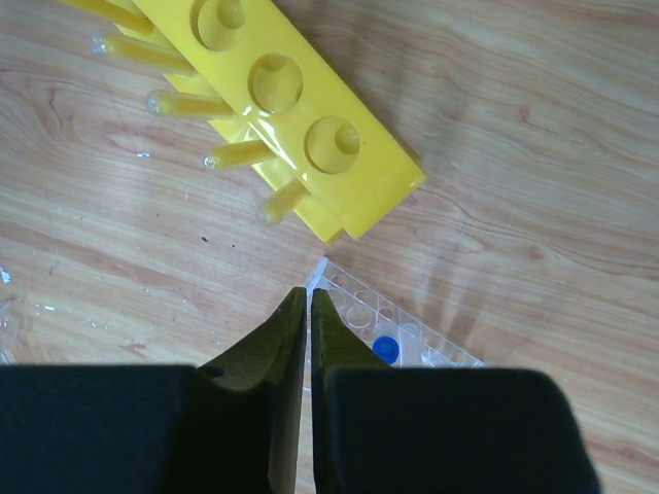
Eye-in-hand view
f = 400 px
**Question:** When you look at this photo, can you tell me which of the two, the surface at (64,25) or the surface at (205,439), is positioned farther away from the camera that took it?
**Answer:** The surface at (64,25)

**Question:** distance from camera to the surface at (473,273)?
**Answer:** ~25.4 cm

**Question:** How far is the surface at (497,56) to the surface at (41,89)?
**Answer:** ~28.7 cm

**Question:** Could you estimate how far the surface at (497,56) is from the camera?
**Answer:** ~21.8 cm

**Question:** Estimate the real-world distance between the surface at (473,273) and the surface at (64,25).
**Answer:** ~30.2 cm

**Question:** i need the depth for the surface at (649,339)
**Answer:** ~24.8 cm

